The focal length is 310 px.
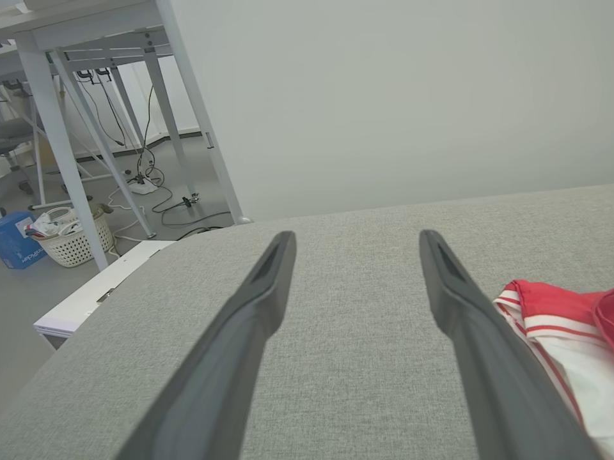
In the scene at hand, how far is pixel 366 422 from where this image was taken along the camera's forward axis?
205 millimetres

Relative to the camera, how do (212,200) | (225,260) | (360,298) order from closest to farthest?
(360,298) → (225,260) → (212,200)

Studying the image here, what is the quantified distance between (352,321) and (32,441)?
270mm

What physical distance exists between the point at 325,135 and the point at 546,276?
1.595 ft

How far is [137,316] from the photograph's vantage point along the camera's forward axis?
1.200 ft

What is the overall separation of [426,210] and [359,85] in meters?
0.30

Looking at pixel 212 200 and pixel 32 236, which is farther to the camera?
pixel 212 200

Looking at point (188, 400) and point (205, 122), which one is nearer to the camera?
point (188, 400)

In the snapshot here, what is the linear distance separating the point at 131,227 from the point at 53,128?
2.186 feet

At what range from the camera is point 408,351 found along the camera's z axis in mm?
236

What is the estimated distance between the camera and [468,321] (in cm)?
7.1

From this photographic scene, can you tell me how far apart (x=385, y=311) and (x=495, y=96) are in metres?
0.49

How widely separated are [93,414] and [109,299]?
195 millimetres

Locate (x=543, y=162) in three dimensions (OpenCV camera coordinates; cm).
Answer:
(47.6, -13.7, 56.9)

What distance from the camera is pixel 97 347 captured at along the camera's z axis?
1.120ft

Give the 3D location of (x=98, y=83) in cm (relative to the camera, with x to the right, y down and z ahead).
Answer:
(-143.8, -101.8, 225.1)

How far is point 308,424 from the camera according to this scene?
0.21 meters

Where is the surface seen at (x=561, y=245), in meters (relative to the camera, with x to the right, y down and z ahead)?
(0.261, 0.016, 0.289)

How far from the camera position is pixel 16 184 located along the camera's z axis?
7.800 ft

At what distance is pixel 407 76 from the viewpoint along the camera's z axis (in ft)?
1.79

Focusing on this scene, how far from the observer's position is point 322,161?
0.68m

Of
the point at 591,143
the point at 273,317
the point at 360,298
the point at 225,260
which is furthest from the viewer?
the point at 591,143

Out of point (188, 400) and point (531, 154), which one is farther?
point (531, 154)
